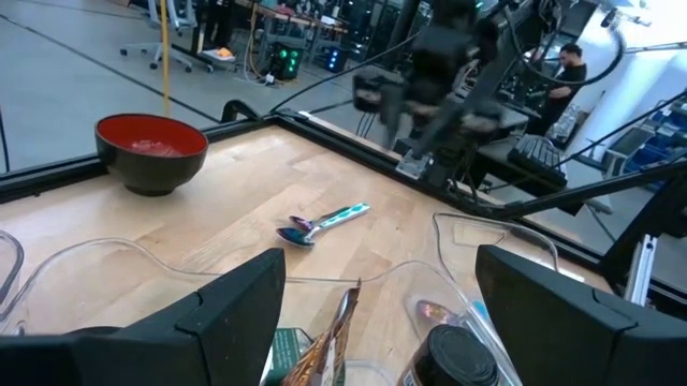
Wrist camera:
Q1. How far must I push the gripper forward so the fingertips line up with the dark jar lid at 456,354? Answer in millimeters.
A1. 60 mm

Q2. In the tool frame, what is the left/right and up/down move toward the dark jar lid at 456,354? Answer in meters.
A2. 0.053 m right, then 0.099 m down

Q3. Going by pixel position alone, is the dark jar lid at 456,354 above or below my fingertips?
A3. below

